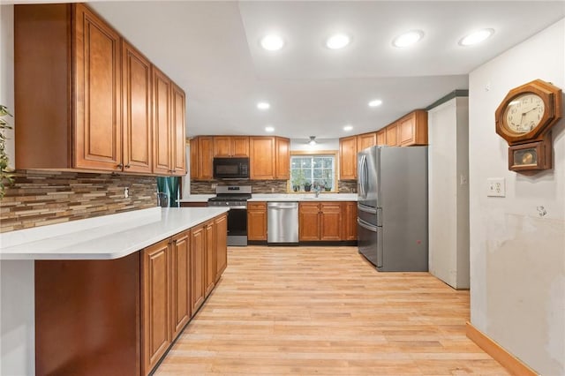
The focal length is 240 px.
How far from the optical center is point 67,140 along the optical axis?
4.11 feet

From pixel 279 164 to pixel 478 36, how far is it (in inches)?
148

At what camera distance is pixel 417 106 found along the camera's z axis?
306 cm

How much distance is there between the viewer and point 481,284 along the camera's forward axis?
1.75m

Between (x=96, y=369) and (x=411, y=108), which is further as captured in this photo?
(x=411, y=108)

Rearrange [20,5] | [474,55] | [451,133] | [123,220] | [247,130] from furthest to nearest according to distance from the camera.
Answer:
1. [247,130]
2. [451,133]
3. [123,220]
4. [474,55]
5. [20,5]

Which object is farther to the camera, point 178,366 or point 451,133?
point 451,133

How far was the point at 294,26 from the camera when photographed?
52.3 inches

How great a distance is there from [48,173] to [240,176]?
3404 millimetres

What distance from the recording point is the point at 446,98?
274 cm

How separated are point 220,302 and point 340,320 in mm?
1157

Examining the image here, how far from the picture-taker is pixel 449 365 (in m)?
1.55

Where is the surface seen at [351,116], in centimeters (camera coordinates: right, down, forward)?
(104, -106, 357)

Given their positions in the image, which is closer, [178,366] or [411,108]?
[178,366]

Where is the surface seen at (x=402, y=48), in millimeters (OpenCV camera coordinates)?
(765, -895, 1525)

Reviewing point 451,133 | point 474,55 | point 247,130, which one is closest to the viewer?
point 474,55

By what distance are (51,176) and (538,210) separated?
9.40 ft

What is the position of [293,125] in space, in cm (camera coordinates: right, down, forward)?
(19, -107, 409)

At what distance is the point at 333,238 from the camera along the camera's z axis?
4547mm

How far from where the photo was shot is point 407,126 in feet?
11.1

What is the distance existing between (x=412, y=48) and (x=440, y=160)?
1.85 metres

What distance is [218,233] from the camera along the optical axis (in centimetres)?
264

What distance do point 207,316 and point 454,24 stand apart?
2704 mm
